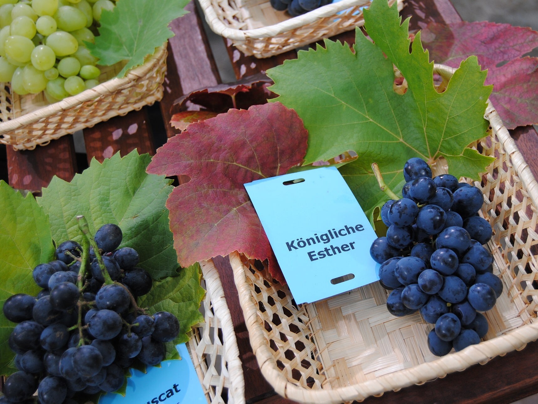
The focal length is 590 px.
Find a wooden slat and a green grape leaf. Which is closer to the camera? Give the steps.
Wooden slat: at (41, 164), depth ~ 54.0 cm
Green grape leaf: at (117, 207), depth ~ 43.2 cm
Compare the depths: 43.2 < 54.0
Closer to the camera: green grape leaf
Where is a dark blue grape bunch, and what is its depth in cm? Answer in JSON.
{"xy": [438, 257], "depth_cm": 36.5}
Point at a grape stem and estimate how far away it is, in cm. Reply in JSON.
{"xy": [94, 246], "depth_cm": 37.0}
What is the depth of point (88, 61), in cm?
55.6
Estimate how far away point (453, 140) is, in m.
0.430
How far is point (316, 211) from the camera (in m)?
0.436
